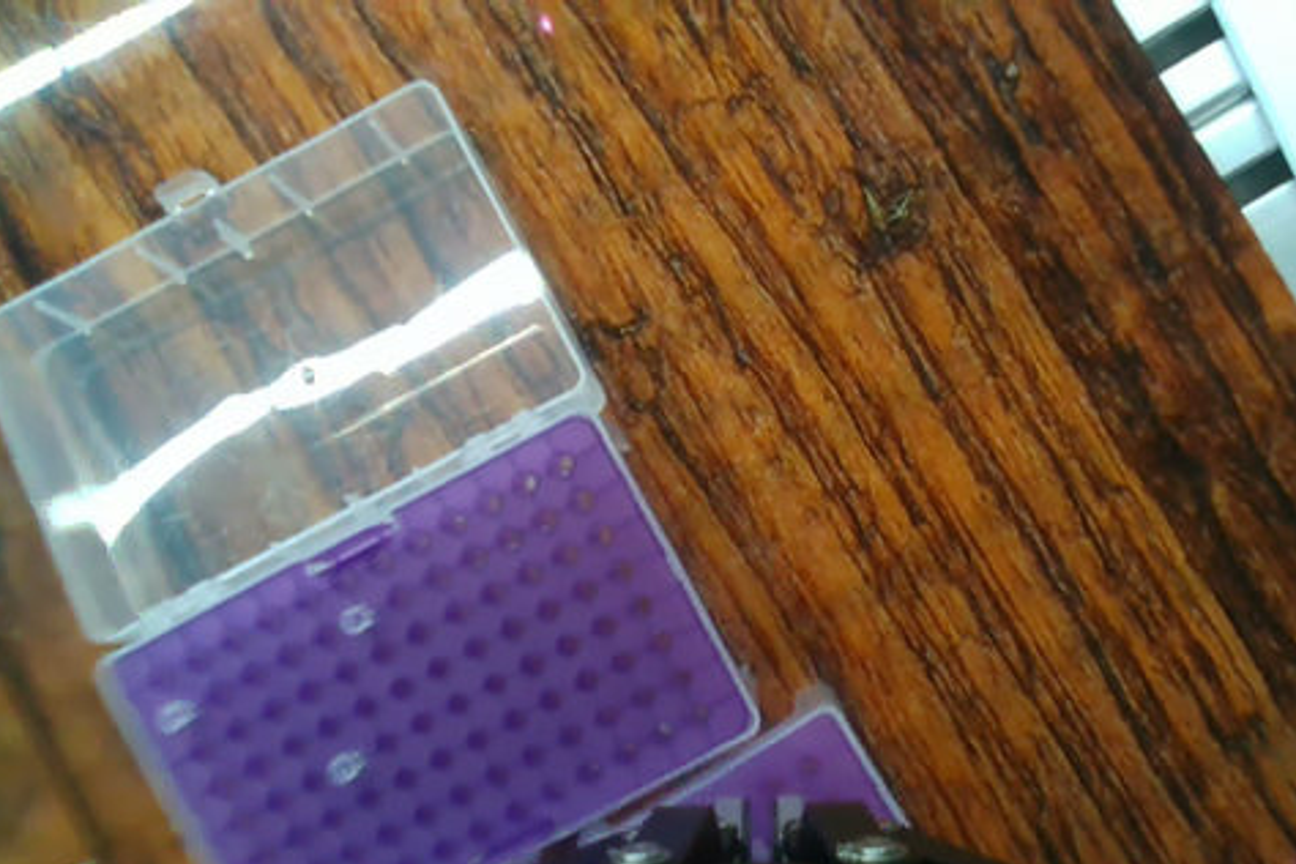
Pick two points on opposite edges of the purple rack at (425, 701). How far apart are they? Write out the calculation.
Actual span ≈ 12.2 cm
Edge pixels: (184, 827), (678, 568)
Apparent span = √((678 - 184)² + (827 - 568)²) = 558 px
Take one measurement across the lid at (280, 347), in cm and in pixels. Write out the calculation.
Actual span ≈ 13.7 cm
Edge pixels: (23, 477), (514, 230)
Apparent span = √((514 - 23)² + (477 - 230)²) = 550 px
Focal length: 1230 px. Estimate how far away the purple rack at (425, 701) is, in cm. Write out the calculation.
Distance from the camera = focal length × actual span / apparent span = 1230 × 12.2 / 558 = 26.9 cm
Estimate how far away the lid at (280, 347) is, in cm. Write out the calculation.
Distance from the camera = focal length × actual span / apparent span = 1230 × 13.7 / 550 = 30.6 cm
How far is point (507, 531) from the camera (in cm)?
27.0
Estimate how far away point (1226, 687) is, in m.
0.315
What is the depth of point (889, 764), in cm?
31.6
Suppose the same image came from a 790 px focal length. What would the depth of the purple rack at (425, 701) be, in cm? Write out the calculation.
Distance from the camera = focal length × actual span / apparent span = 790 × 12.2 / 558 = 17.3 cm
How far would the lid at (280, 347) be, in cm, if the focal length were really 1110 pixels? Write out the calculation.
Distance from the camera = focal length × actual span / apparent span = 1110 × 13.7 / 550 = 27.6 cm
